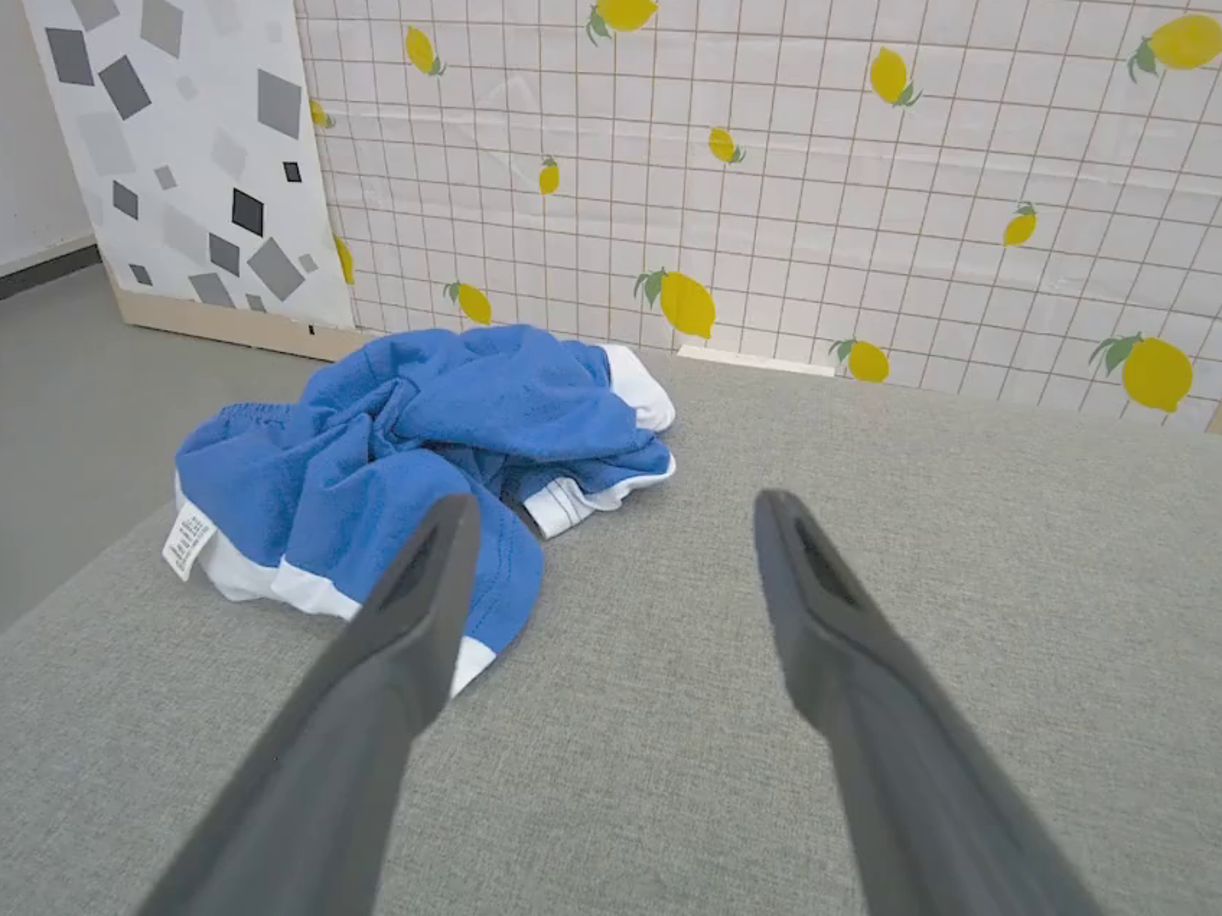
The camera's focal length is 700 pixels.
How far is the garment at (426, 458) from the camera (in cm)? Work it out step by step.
Actual size ≈ 16.0 cm
Endpoints: (288, 602), (547, 333)
Size in pixels = √((547 − 288)² + (602 − 333)²) = 373 px
Depth = focal length × actual size ÷ size in pixels = 700 × 16.0 ÷ 373 = 30.0 cm
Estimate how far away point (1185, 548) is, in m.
0.308
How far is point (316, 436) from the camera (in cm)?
29.2
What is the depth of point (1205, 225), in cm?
73.9
